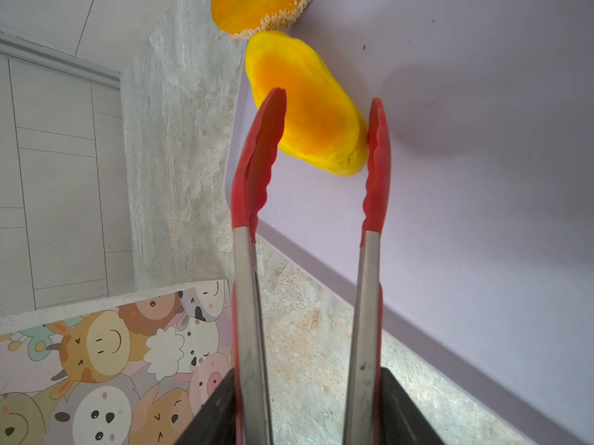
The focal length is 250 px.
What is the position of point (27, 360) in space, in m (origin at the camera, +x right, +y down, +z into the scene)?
(-0.207, 0.099, 0.195)

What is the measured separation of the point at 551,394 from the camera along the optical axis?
11.5 centimetres

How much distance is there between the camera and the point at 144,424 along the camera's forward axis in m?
0.23

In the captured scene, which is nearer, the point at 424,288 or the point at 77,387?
the point at 424,288

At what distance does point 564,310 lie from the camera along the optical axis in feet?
0.37

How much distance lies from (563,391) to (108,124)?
836 millimetres

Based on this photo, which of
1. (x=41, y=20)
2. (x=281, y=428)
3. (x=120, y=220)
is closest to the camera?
(x=281, y=428)

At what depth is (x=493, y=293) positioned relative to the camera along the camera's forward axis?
132 mm

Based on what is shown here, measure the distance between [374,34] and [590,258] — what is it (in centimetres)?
17.2

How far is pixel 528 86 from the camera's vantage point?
0.12 metres

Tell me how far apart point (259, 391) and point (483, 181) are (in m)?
0.15

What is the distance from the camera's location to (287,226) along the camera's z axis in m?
0.24

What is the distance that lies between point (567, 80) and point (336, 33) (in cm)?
14.5

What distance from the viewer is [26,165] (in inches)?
21.36

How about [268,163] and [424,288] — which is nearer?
[268,163]

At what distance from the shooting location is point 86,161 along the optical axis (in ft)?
2.00

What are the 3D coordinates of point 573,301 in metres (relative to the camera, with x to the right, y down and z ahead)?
(0.131, 0.035, 0.111)

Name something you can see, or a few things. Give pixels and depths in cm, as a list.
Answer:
- lilac tray [504,193]: 12.9 cm
- yellow oval bread [311,115]: 16.4 cm
